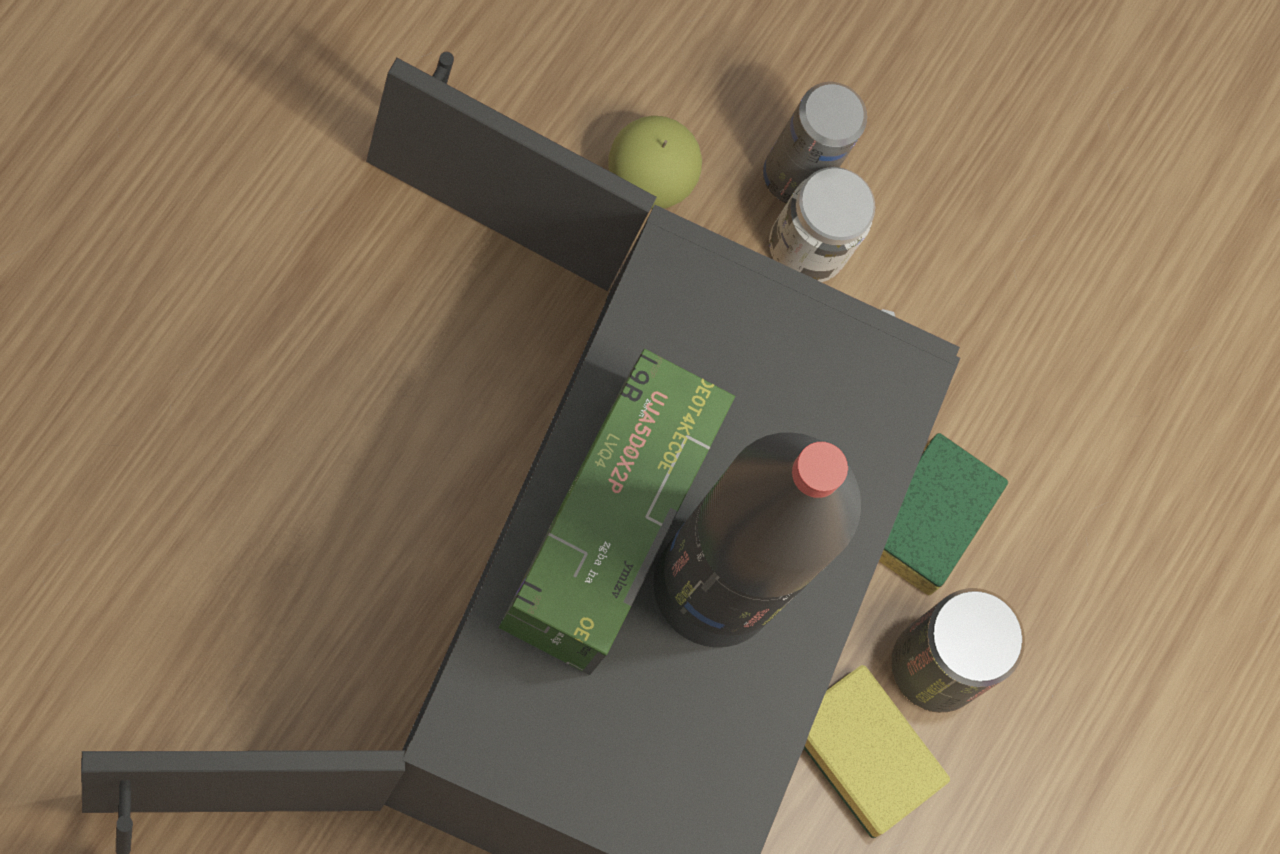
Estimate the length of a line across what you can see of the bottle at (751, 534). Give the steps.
Physical size ≈ 8.5 cm
Edge pixels: (709, 492), (804, 587)
Apparent size = √((804 − 709)² + (587 − 492)²) = 134 px
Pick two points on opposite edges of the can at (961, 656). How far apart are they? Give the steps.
Physical size ≈ 7.1 cm
Edge pixels: (930, 609), (984, 691)
Apparent size = √((984 − 930)² + (691 − 609)²) = 98 px
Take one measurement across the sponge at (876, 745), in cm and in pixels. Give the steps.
Physical size ≈ 7.5 cm
Edge pixels: (829, 781), (907, 722)
Apparent size = √((907 − 829)² + (781 − 722)²) = 98 px
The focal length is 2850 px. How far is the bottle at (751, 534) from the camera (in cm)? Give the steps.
Distance = focal length × physical size / apparent size = 2850 × 8.5 / 134 = 180.8 cm
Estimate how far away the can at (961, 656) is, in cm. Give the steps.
Distance = focal length × physical size / apparent size = 2850 × 7.1 / 98 = 206.5 cm
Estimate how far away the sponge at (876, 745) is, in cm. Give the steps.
Distance = focal length × physical size / apparent size = 2850 × 7.5 / 98 = 218.1 cm
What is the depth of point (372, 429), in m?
2.16
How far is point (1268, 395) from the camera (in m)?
2.30
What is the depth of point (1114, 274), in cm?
230.7
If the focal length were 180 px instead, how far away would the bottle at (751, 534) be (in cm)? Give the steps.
Distance = focal length × physical size / apparent size = 180 × 8.5 / 134 = 11.4 cm
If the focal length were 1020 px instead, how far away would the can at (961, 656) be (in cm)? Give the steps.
Distance = focal length × physical size / apparent size = 1020 × 7.1 / 98 = 73.9 cm
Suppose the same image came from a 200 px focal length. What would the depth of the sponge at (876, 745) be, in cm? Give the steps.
Distance = focal length × physical size / apparent size = 200 × 7.5 / 98 = 15.3 cm
